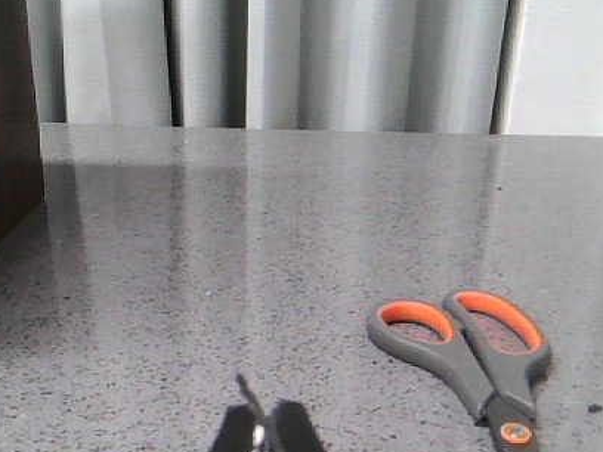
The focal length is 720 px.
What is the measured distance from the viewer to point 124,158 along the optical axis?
24.71 inches

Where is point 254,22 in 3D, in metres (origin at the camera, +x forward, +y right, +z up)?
(0.698, -0.045, 0.193)

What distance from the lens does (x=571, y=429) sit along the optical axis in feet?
0.922

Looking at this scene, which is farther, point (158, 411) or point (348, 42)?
point (348, 42)

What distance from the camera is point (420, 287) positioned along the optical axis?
1.310 ft

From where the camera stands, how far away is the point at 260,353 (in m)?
0.326

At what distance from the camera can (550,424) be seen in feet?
0.928

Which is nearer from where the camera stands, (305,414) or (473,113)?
(305,414)

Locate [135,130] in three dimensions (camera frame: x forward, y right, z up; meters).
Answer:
(0.729, -0.168, 0.096)

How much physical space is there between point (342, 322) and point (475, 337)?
6.5cm

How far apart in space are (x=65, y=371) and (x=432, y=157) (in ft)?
1.431

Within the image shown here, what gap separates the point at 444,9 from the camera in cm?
71.8

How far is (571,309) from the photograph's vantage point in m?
0.380

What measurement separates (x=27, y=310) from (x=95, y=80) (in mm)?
429

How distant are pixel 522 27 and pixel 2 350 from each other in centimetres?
57.3

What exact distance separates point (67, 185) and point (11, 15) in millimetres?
145

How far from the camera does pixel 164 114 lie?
0.751 meters

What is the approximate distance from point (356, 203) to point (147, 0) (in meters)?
0.320

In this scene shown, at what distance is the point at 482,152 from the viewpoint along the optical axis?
0.674 meters

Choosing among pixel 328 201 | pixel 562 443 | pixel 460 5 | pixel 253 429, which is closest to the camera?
pixel 253 429

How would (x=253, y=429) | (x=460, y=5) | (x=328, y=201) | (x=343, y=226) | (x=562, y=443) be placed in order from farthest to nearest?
(x=460, y=5) → (x=328, y=201) → (x=343, y=226) → (x=562, y=443) → (x=253, y=429)

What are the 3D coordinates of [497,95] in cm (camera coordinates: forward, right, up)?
(75.1, 19.7, 13.2)

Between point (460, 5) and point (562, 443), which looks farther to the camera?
point (460, 5)
